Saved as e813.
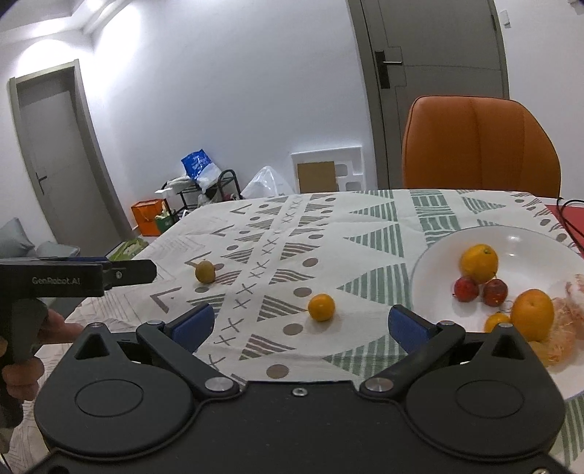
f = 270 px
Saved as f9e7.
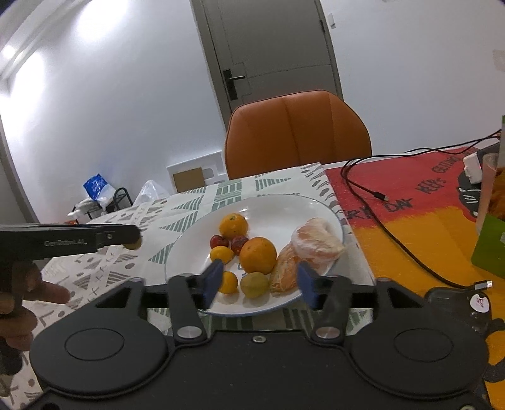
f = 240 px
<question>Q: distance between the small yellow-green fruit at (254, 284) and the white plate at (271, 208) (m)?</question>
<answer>0.136 metres</answer>
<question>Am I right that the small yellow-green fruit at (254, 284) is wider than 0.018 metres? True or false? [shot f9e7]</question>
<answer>true</answer>
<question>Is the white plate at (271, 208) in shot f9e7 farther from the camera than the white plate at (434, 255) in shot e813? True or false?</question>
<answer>true</answer>
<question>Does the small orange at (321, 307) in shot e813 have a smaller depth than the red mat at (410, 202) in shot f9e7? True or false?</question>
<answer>true</answer>
